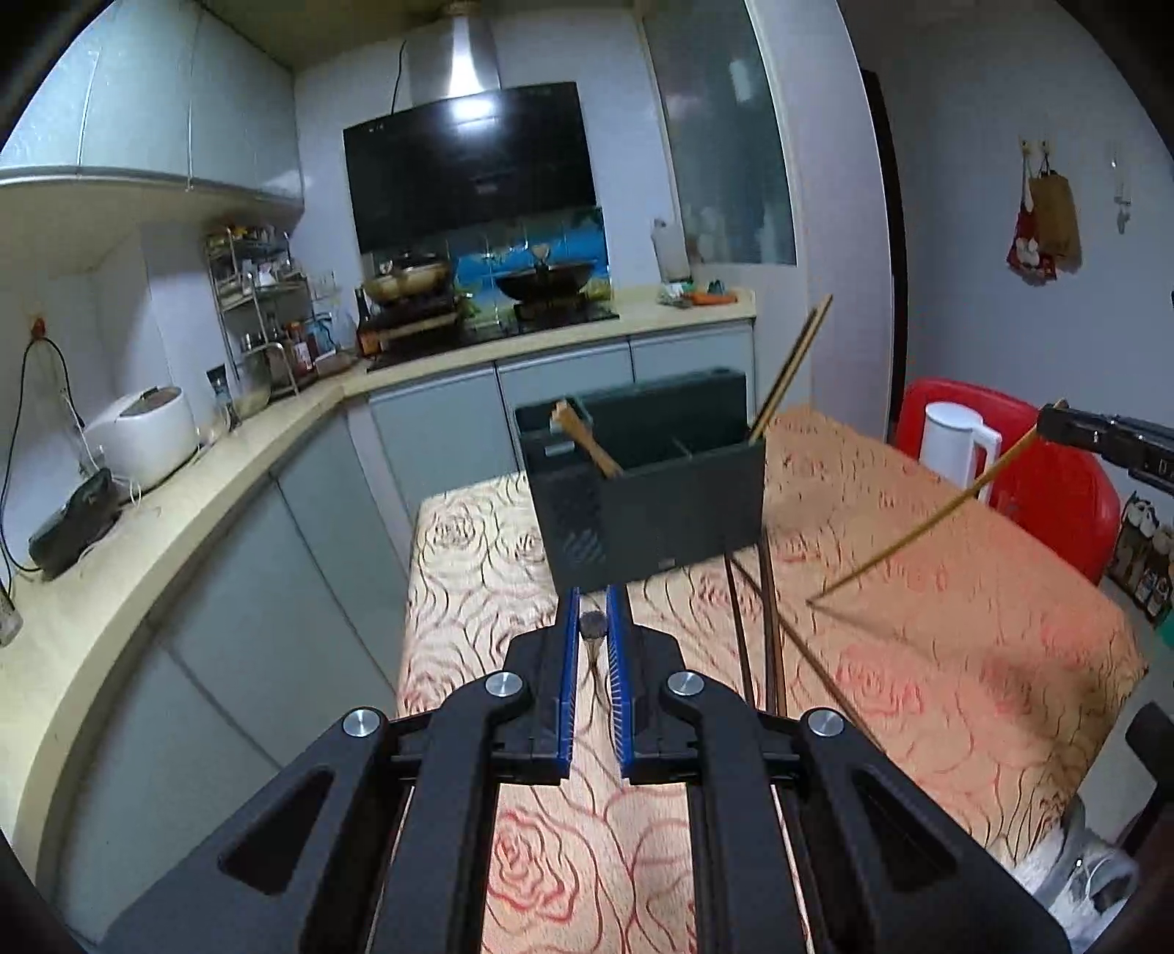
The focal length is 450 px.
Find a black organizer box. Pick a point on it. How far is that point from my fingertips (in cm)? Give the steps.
Where the fingertips would meet: at (585, 604), depth ≈ 13.1 cm
Black organizer box: at (687, 494), depth ≈ 38.3 cm
Forward = object depth - fingertip depth = 38.3 - 13.1 = 25.2 cm
Right of the fingertips ≈ 8.7 cm
Down from the fingertips ≈ -2.8 cm
Distance = sqrt(forward^2 + right^2 + down^2) = sqrt(25.2^2 + 8.7^2 + (-2.8)^2) = 26.8 cm
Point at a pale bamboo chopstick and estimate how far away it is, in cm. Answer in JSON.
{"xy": [817, 312], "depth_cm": 34.5}
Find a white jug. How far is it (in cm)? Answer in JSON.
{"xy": [955, 432], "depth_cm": 64.1}
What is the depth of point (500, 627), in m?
0.39
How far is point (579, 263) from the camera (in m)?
1.25
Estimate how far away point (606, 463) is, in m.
0.35
